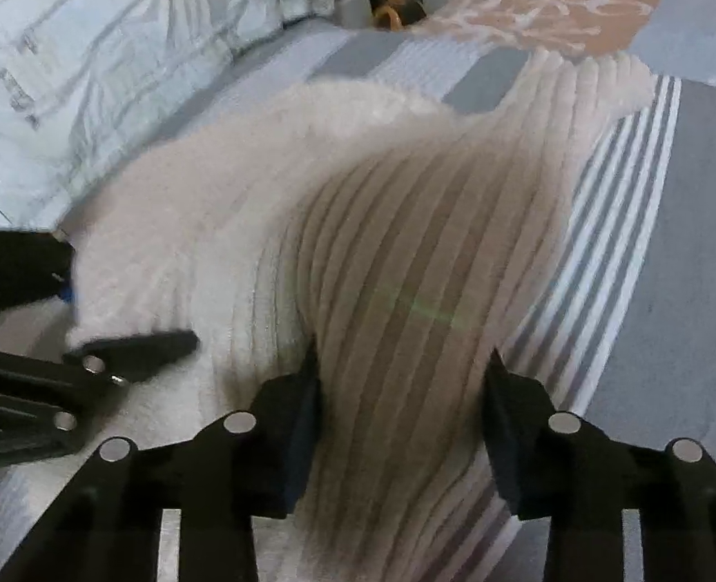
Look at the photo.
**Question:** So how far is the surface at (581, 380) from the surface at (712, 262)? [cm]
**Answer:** 9.2 centimetres

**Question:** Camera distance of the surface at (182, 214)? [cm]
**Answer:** 17.2 centimetres

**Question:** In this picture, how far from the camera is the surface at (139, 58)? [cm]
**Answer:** 116.8 centimetres

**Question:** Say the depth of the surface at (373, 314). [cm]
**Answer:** 10.2 centimetres

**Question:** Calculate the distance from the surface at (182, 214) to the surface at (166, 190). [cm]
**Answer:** 1.9 centimetres

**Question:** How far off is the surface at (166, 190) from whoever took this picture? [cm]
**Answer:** 17.9 centimetres

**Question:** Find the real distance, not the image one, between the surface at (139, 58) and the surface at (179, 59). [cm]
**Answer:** 15.0 centimetres

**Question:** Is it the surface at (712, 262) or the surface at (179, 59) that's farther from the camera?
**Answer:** the surface at (179, 59)

